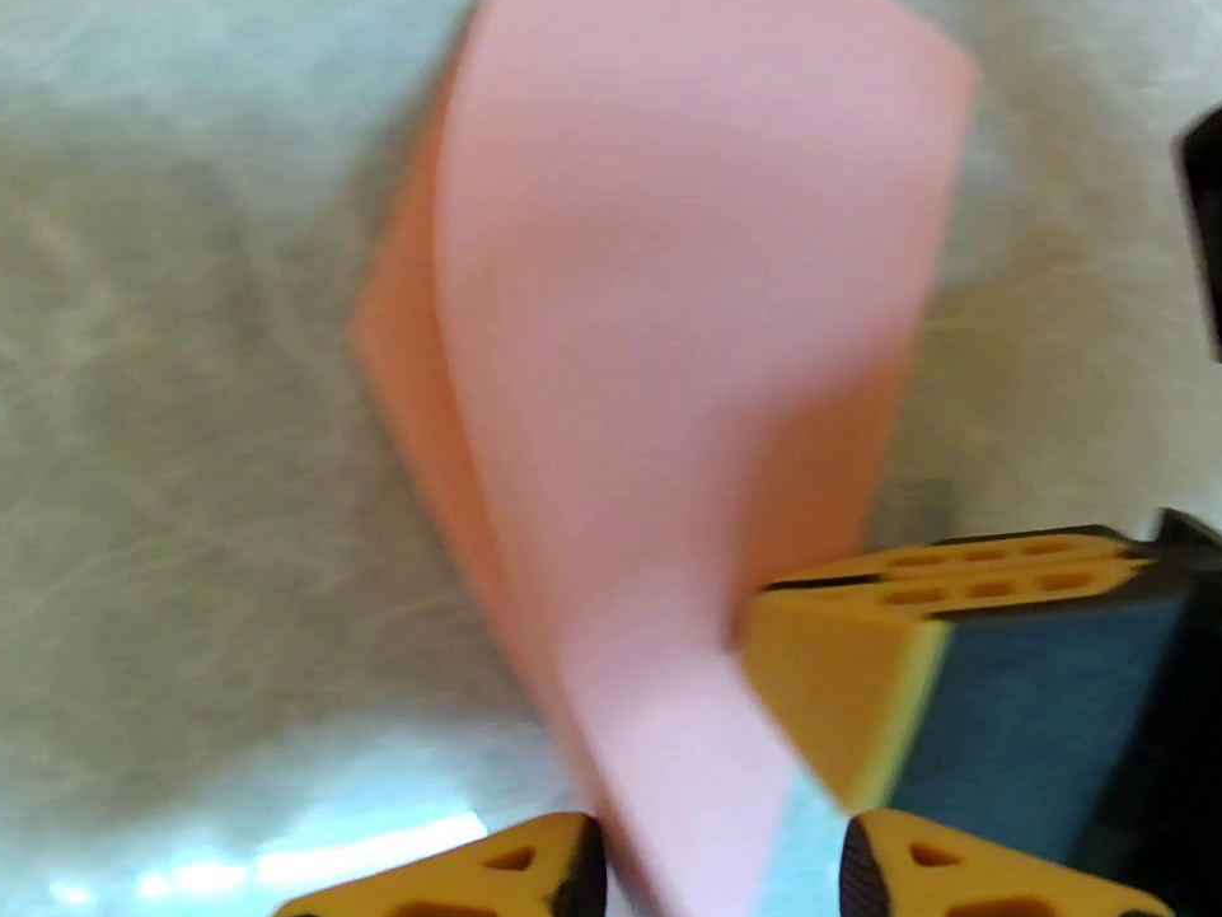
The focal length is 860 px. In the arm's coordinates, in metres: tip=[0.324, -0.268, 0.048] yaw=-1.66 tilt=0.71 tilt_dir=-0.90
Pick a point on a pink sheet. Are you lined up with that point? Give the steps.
Pink sheet: at (641, 313)
Spot straight below the gripper: (518, 707)
Offset right in the picture ≈ 0.021 m
Offset up in the picture ≈ 0.060 m
Picture right, in the arm's axes = (cos(yaw), sin(yaw)) = (cos(-1.66), sin(-1.66)) = (-0.089, -0.996)
Picture up, in the arm's axes = (-sin(yaw), cos(yaw)) = (0.996, -0.089)
Move = offset right × picture right + offset up × picture up = 0.021 × (-0.089, -0.996) + 0.060 × (0.996, -0.089) = (0.058, -0.026) m
New position = tip + move = (0.324, -0.268) + (0.058, -0.026) = (0.382, -0.294) m
Distance to move = √(0.058² + (-0.026)²) = 0.064 m
Lined up (within 0.02 m)? 0.064 ≥ 0.02, so no
